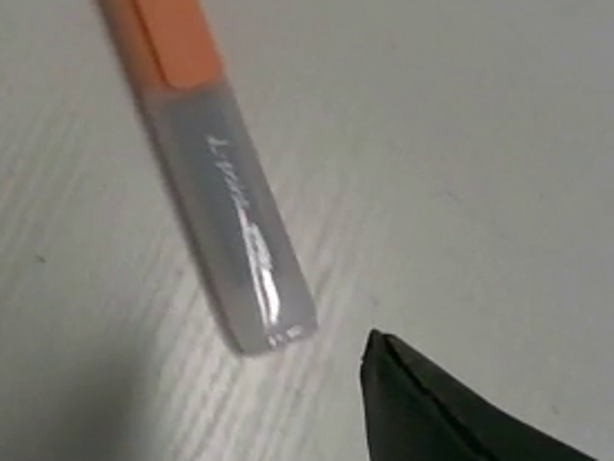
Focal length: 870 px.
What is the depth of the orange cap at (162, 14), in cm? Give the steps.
Real size ≈ 2.3 cm
Opposite edges: (114, 32), (196, 2)
Apparent size = √((196 − 114)² + (32 − 2)²) = 87 px
Depth = focal length × real size / apparent size = 870 × 2.3 / 87 = 23.0 cm
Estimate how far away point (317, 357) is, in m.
0.24
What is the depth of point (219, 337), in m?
0.24
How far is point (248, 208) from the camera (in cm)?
23.2
